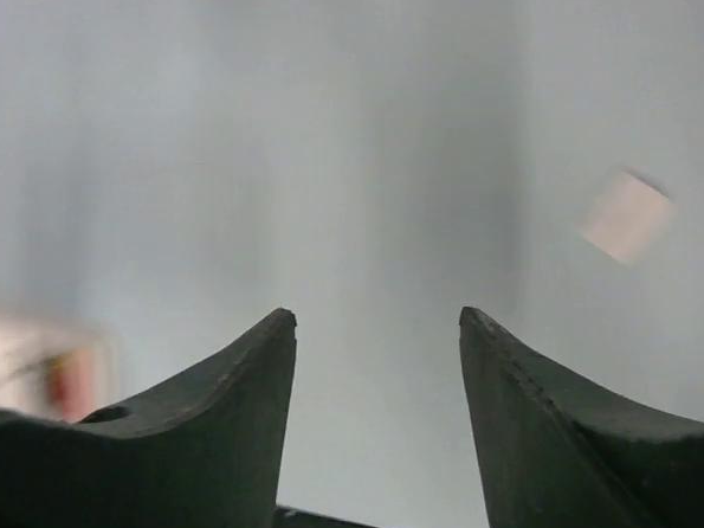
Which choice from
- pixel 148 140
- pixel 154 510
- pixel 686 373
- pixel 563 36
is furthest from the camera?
pixel 148 140

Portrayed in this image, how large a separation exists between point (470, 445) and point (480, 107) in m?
0.247

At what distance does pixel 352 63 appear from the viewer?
0.413 meters

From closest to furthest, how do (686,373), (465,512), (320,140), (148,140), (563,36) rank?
1. (686,373)
2. (563,36)
3. (465,512)
4. (320,140)
5. (148,140)

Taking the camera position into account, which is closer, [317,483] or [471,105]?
[471,105]

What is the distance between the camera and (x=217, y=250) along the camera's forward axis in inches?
18.96

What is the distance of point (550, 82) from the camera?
1.116ft

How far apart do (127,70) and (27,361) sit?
1.390ft

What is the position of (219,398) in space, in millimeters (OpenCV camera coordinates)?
(-22, 22, 85)

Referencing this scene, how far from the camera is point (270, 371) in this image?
0.115 meters

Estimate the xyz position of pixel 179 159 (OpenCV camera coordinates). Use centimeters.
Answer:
(-16.7, -10.2, 50.3)

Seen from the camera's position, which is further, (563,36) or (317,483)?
(317,483)

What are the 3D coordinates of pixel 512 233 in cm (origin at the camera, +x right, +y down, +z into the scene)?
(11.4, -2.1, 35.3)

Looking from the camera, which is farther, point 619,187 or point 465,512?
point 465,512

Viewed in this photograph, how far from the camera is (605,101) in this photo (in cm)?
32.4

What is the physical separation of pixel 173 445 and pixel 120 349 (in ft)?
1.753

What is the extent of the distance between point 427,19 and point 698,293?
0.269 m

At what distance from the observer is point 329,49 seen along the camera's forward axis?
1.386 feet

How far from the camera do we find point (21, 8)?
0.623 m

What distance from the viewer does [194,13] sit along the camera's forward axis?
0.493 metres

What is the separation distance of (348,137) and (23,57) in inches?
18.23

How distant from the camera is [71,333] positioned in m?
0.202

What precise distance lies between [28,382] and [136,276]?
340 millimetres
